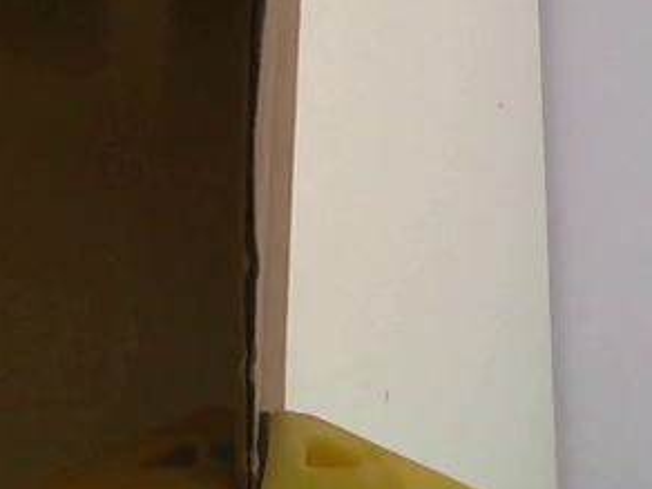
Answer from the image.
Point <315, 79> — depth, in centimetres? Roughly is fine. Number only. 29
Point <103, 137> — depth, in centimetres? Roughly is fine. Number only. 11
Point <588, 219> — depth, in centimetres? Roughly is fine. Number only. 56
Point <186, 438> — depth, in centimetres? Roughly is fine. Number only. 9
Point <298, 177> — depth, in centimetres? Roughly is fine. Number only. 29
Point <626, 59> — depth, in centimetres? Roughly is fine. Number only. 50
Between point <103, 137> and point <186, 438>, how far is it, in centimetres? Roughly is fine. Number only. 5
